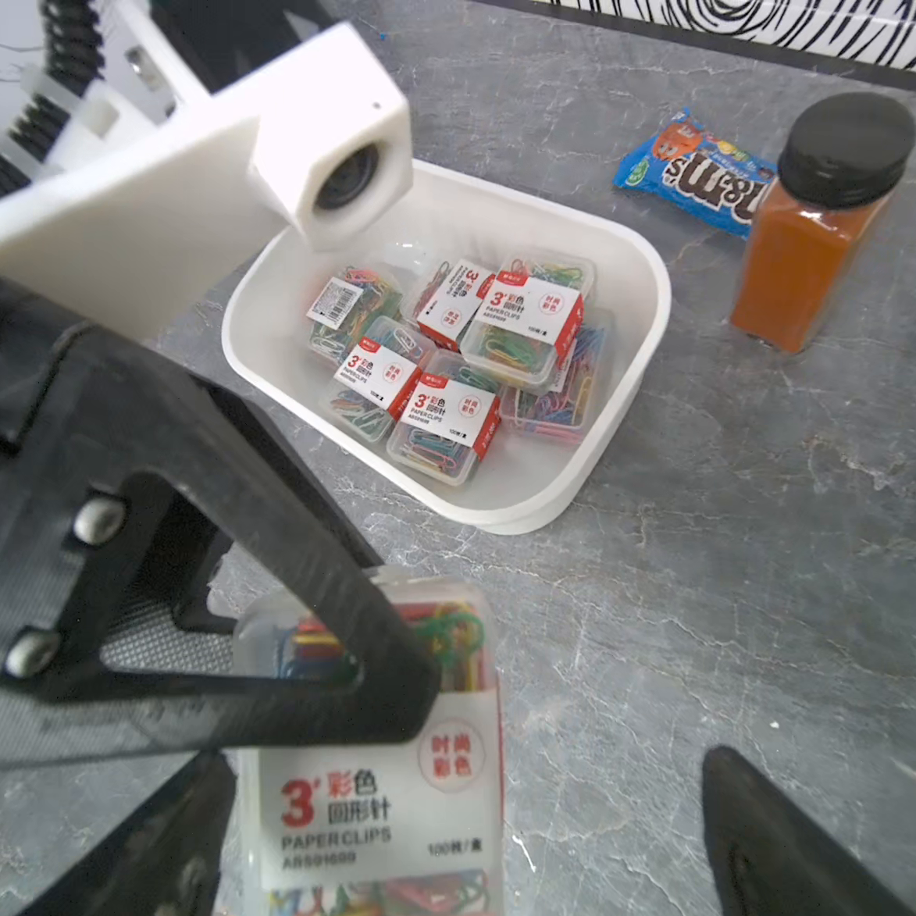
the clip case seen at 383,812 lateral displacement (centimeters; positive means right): -1.7
